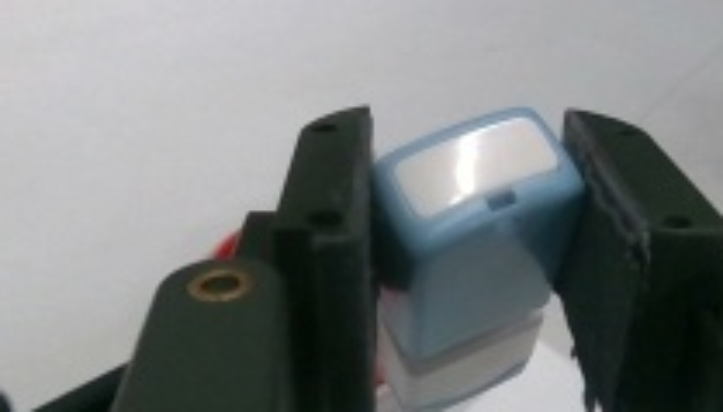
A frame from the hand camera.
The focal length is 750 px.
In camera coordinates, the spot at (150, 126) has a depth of 12.6 inches.
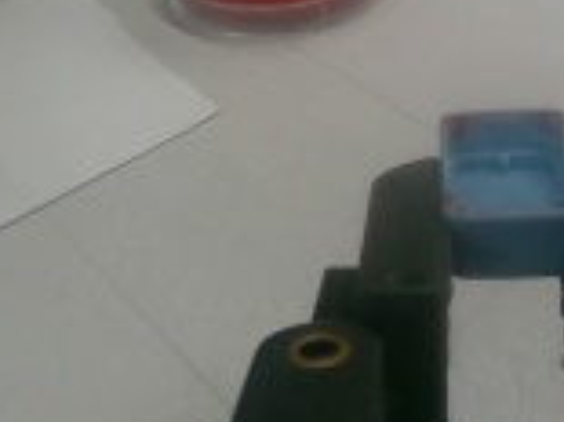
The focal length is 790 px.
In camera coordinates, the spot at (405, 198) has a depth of 3.6 inches.
